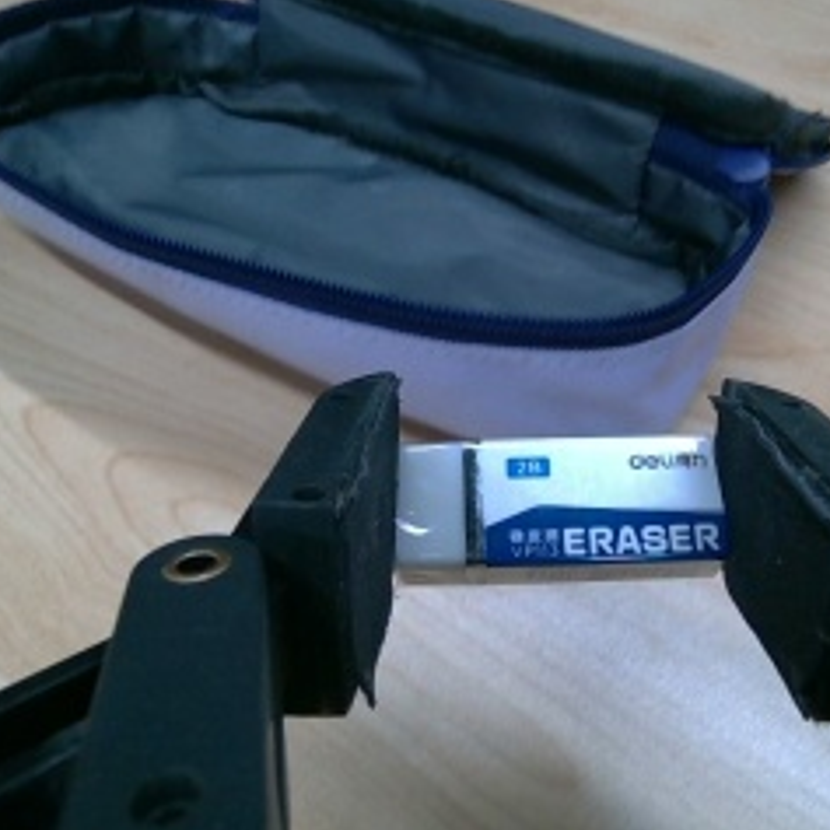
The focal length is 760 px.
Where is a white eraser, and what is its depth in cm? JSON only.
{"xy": [579, 506], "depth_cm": 10.1}
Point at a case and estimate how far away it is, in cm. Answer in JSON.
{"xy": [369, 166], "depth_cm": 24.4}
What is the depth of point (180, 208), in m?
0.21
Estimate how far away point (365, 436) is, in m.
0.09
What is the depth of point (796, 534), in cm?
8.1
